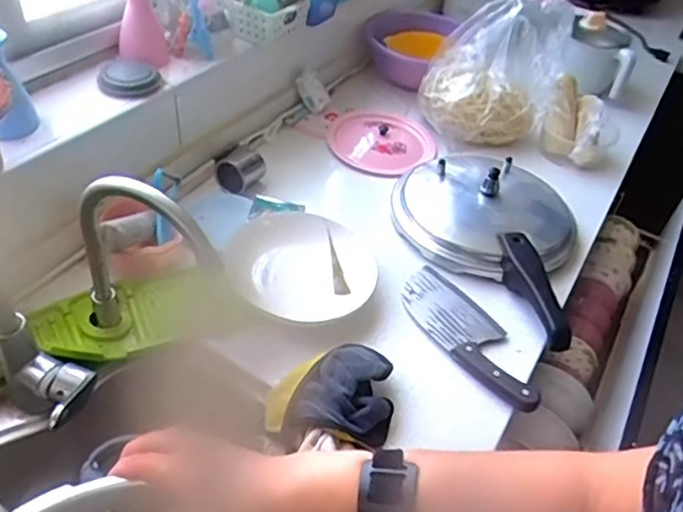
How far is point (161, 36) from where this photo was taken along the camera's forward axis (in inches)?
36.45

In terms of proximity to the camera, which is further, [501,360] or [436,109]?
[436,109]

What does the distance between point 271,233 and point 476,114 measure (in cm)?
51.9

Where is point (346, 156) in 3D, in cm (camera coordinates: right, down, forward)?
(0.9, -18.6, 111.0)

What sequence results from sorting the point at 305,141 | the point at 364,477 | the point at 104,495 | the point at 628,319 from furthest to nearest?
the point at 628,319
the point at 305,141
the point at 104,495
the point at 364,477

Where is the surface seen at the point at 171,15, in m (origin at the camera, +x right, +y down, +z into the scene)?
(-0.264, -0.374, 0.928)

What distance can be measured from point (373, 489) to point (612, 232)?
3.719 ft

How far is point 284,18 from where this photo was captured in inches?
39.88

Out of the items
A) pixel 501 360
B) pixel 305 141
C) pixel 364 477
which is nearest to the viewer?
pixel 364 477

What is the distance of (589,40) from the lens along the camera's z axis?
1328 mm

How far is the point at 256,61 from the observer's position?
41.24 inches

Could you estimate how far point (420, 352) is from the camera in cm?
74.8

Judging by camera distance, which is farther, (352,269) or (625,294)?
(625,294)

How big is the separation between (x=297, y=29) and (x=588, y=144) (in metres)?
0.575

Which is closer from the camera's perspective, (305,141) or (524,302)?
(524,302)

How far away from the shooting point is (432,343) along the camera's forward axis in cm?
76.8

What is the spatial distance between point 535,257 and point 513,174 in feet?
0.717

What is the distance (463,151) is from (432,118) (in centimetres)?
9.5

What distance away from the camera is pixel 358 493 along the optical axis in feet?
1.235

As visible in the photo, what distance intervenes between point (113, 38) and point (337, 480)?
2.565ft

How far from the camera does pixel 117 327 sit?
72.7 cm

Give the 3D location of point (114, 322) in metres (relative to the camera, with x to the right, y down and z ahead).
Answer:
(-0.275, 0.080, 0.722)

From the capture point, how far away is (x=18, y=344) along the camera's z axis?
60.4cm
